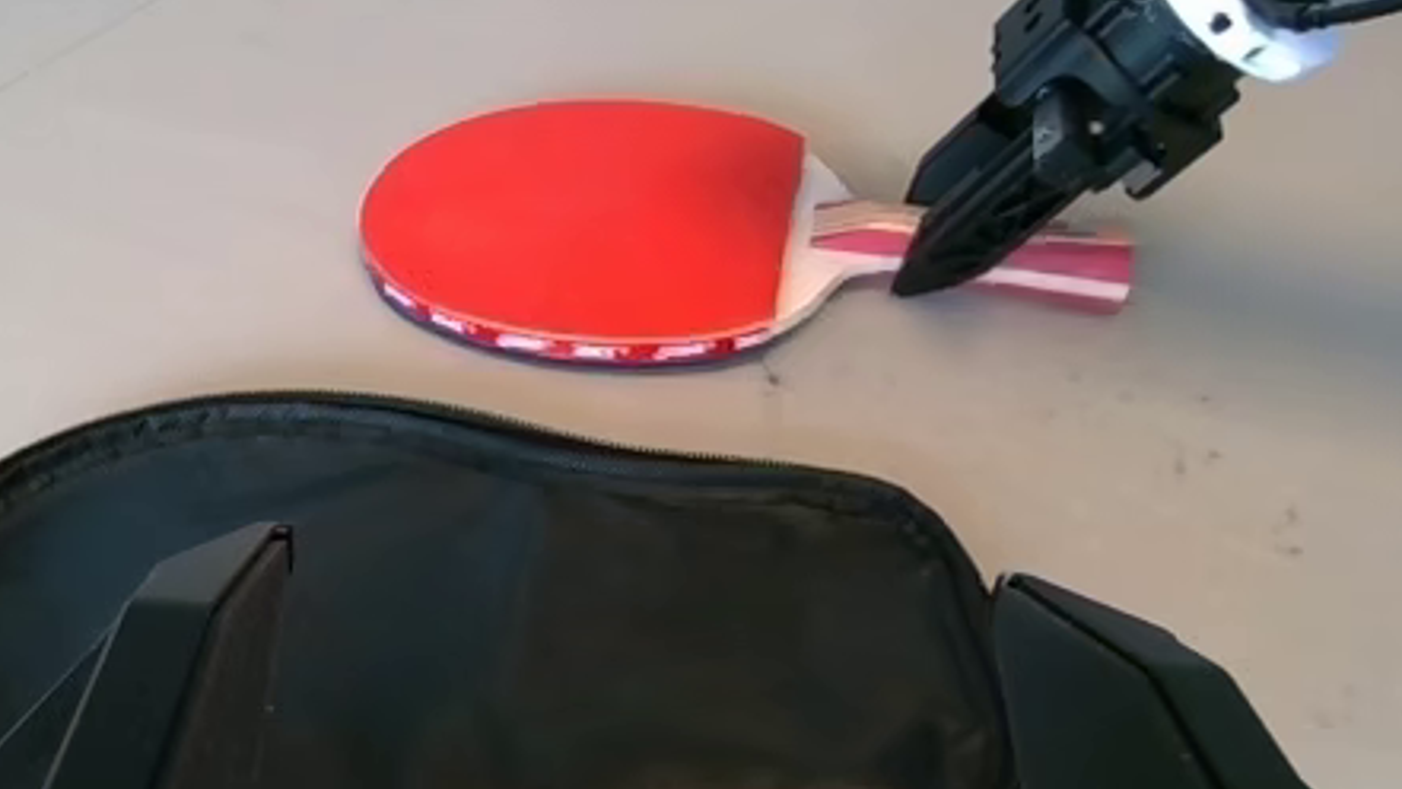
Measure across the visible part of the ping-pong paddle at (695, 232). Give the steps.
Actual span ~ 17.9 cm
Edge pixels: (364, 232), (910, 232)
Span in the image = 910 - 364 = 546 px
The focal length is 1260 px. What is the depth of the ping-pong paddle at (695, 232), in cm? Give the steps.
Depth = focal length * actual span / span in the image = 1260 * 17.9 / 546 = 41.3 cm
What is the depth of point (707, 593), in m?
0.307
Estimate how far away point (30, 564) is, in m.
0.325
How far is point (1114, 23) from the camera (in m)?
0.327
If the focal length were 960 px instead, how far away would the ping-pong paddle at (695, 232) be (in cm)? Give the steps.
Depth = focal length * actual span / span in the image = 960 * 17.9 / 546 = 31.5 cm
